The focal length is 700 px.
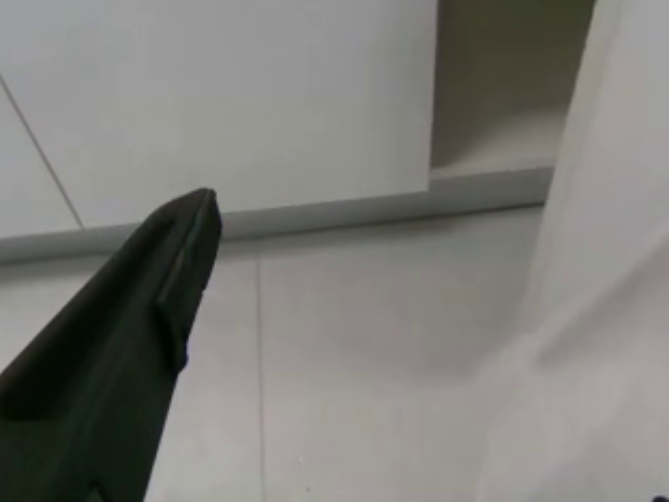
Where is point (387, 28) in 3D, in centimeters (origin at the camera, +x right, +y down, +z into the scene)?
(4.8, -19.6, 62.0)

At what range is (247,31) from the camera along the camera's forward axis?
614mm

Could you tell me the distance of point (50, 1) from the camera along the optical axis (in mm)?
584

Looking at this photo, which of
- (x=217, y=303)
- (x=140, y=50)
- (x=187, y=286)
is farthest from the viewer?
(x=217, y=303)

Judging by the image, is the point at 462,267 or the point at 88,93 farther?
the point at 462,267

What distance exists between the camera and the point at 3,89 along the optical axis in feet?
2.126

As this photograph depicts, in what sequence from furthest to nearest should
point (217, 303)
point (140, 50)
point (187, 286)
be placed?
point (217, 303), point (140, 50), point (187, 286)

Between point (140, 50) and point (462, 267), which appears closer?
point (140, 50)

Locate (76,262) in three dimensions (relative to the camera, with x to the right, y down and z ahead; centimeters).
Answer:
(-30.4, 1.5, 89.3)

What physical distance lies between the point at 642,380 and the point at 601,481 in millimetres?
131

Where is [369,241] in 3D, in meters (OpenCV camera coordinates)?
(0.047, -0.011, 0.882)

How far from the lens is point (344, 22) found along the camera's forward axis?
0.612m

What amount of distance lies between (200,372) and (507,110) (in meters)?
0.468

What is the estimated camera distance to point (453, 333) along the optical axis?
791mm

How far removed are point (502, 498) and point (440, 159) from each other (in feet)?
1.219

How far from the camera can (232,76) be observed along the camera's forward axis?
0.649 metres

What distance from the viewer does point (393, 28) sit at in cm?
62.0

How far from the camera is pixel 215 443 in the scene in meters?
0.736

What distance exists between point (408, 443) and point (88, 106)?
44.3 cm

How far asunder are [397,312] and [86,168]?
1.176 ft

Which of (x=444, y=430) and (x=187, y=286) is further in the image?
(x=444, y=430)

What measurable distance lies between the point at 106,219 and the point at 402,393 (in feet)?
1.194

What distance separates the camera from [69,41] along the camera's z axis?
61.4cm
